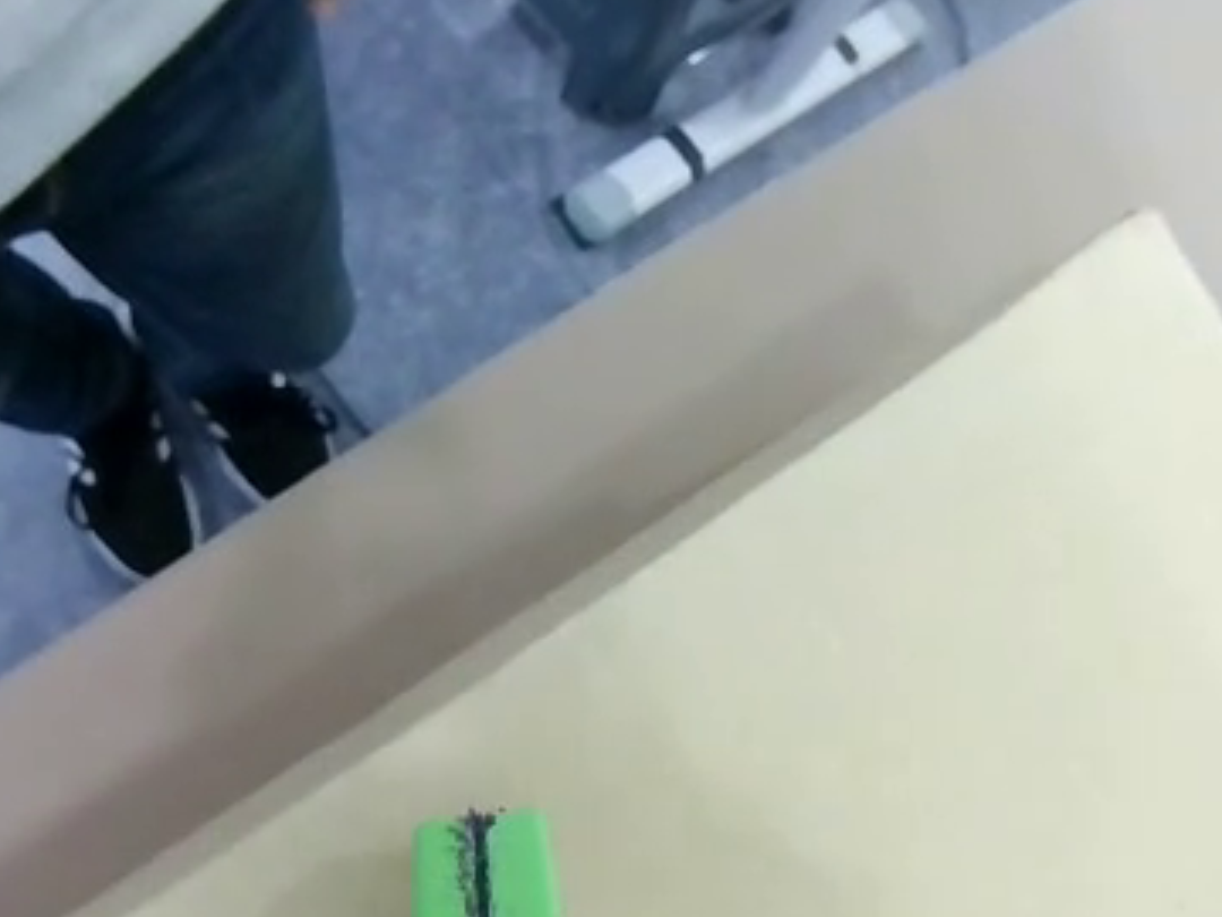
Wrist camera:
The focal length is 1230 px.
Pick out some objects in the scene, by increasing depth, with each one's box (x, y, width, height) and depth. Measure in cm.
black sneaker: [68, 374, 132, 207], 107.8 cm
black sneaker: [193, 374, 143, 129], 108.9 cm

